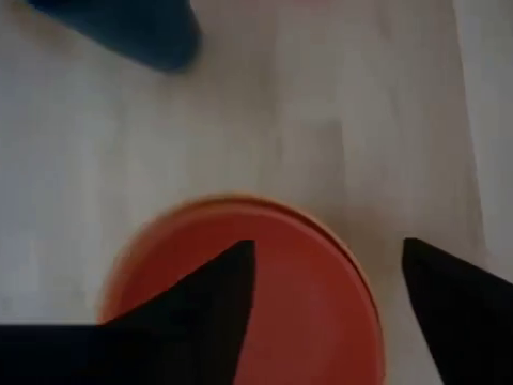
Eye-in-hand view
the dark-blue cup sideways correction:
100 mm left
the dark-blue cup range from camera:
207 mm
Wrist image vertical direction from the gripper's centerline for the dark-blue cup:
Up
